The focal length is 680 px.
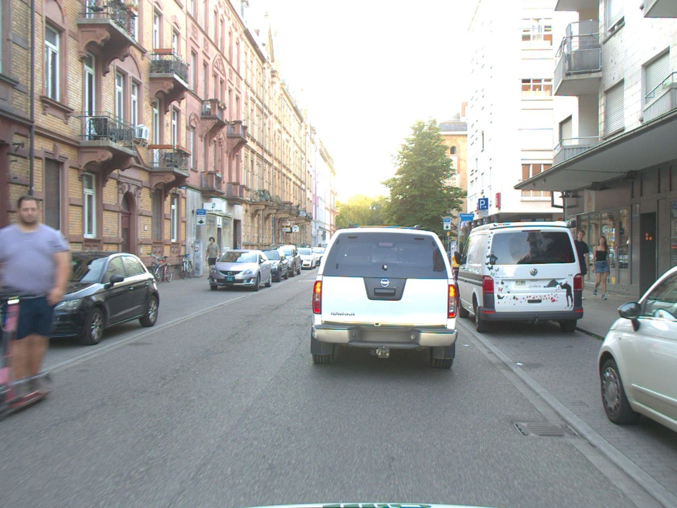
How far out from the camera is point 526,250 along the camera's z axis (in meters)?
12.3

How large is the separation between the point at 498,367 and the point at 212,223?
3090 cm

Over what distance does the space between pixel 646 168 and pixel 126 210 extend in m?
17.7

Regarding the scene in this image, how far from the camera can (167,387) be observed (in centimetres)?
763

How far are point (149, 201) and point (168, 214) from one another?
2245 mm

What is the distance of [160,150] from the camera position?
2910cm

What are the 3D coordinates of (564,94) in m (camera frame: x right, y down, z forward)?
(7.64, -5.15, 23.07)

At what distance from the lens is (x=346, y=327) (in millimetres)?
7901

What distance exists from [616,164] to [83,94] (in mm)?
15846

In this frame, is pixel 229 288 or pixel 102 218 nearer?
pixel 102 218

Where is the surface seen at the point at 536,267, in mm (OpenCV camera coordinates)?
(3534, 230, 12200)

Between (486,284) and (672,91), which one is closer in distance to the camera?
(486,284)

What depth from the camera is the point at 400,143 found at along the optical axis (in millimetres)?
63782

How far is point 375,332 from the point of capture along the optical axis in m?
7.90

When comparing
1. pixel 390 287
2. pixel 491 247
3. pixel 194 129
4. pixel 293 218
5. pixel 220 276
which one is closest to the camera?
pixel 390 287

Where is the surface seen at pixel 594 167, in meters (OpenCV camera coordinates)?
(7.20, -2.31, 19.22)

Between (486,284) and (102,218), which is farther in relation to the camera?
(102,218)

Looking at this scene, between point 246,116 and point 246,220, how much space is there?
22.9 ft

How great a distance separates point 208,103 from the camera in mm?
36721

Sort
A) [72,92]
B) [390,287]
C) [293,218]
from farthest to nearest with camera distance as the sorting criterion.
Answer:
[293,218]
[72,92]
[390,287]

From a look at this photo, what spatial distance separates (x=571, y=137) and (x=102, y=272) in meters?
15.1

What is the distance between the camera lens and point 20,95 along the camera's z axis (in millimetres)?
17551

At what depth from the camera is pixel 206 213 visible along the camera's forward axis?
1296 inches
